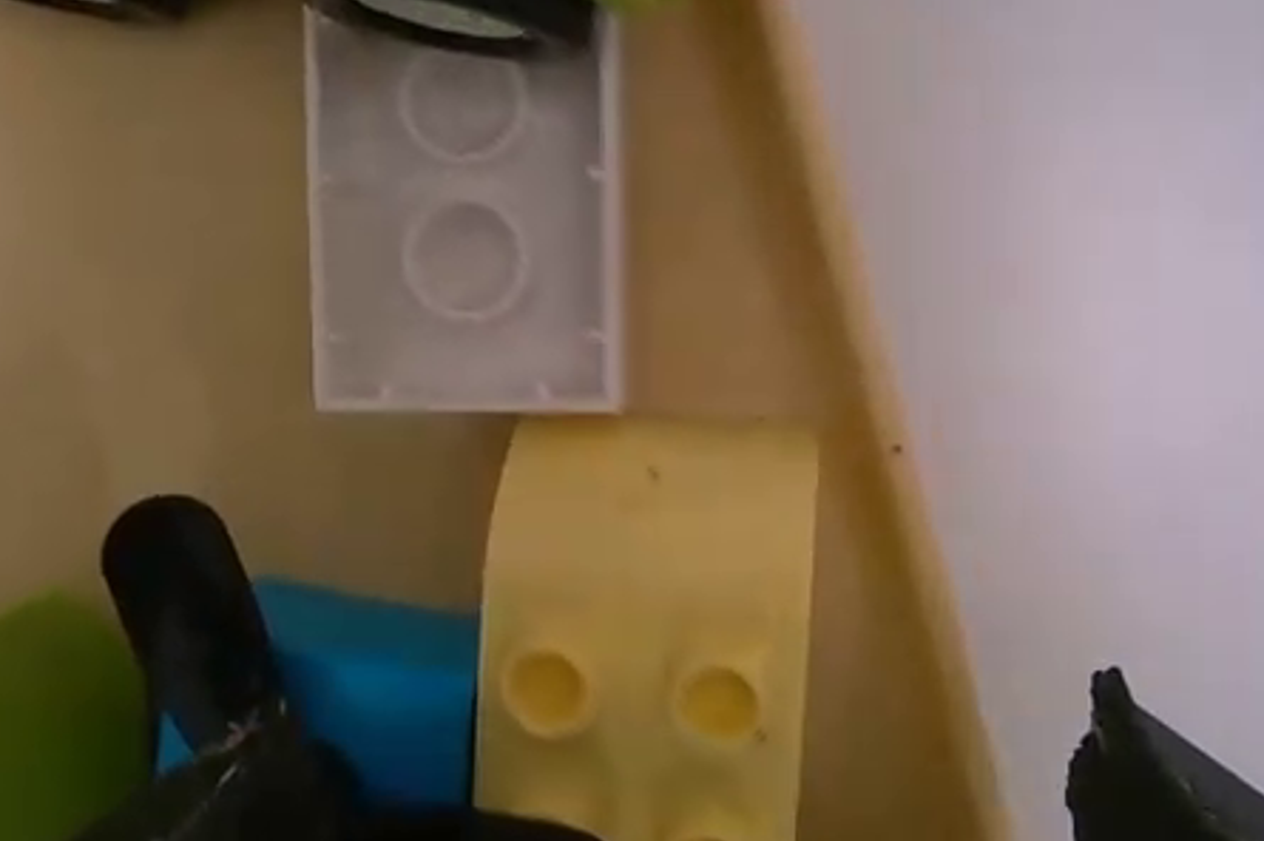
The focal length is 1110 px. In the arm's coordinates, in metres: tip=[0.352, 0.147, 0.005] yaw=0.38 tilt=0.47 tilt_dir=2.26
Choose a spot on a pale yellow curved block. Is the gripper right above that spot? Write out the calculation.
Pale yellow curved block: at (660, 592)
Going straight down, the gripper lands at: (703, 730)
Error right in the image ≈ -0.005 m
Error up in the image ≈ 0.013 m
Image right, in the arm's axes = (cos(yaw), sin(yaw)) = (cos(0.38), sin(0.38)) = (0.929, 0.371)
Image up, in the arm's axes = (-sin(yaw), cos(yaw)) = (-0.371, 0.929)
Move = error right * image right + error up * image up = -0.005 * (0.929, 0.371) + 0.013 * (-0.371, 0.929) = (-0.009, 0.010) m
Goal = tip + move = (0.352, 0.147) + (-0.009, 0.010) = (0.343, 0.157) m
Length of the move = sqrt((-0.009)^2 + 0.010^2) = 0.013 m
Lined up (within 0.02 m)? 0.013 < 0.02, so yes
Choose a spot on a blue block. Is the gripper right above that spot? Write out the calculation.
Blue block: at (399, 697)
Going straight down, the gripper lands at: (703, 730)
Error right in the image ≈ -0.027 m
Error up in the image ≈ 0.004 m
Image right, in the arm's axes = (cos(yaw), sin(yaw)) = (cos(0.38), sin(0.38)) = (0.929, 0.371)
Image up, in the arm's axes = (-sin(yaw), cos(yaw)) = (-0.371, 0.929)
Move = error right * image right + error up * image up = -0.027 * (0.929, 0.371) + 0.004 * (-0.371, 0.929) = (-0.027, -0.006) m
Goal = tip + move = (0.352, 0.147) + (-0.027, -0.006) = (0.325, 0.141) m
Length of the move = sqrt((-0.027)^2 + (-0.006)^2) = 0.028 m
Lined up (within 0.02 m)? 0.028 >= 0.02, so no
